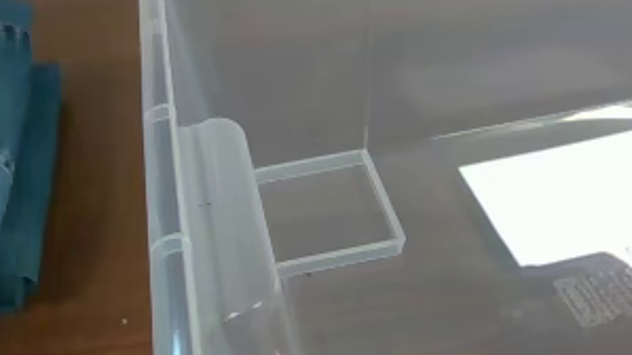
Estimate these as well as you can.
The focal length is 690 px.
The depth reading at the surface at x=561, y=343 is 276 mm.
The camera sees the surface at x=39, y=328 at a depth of 301 mm.
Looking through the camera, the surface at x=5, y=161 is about 307 mm away.
